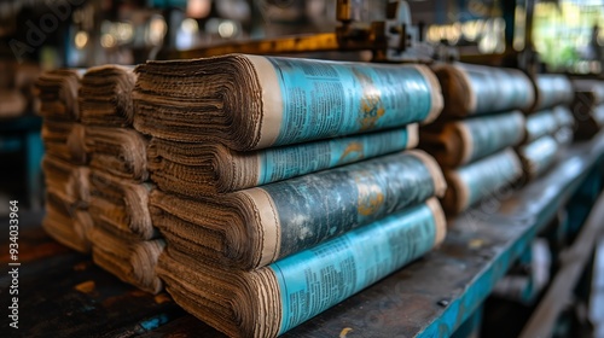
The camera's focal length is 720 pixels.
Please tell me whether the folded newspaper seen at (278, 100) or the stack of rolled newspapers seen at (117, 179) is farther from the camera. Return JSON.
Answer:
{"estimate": "stack of rolled newspapers"}
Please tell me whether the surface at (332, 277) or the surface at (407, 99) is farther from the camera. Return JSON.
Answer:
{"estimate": "surface at (407, 99)"}
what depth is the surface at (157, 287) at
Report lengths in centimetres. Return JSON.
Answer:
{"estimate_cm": 105.7}
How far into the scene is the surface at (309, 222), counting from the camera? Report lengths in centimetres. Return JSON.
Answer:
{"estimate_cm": 95.0}
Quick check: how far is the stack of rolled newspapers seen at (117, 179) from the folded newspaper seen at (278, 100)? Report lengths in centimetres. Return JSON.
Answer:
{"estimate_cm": 34.0}
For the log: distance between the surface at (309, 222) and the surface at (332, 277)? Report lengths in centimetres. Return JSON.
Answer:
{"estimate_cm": 9.1}
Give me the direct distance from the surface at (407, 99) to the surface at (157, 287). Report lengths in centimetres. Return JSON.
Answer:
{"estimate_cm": 48.0}
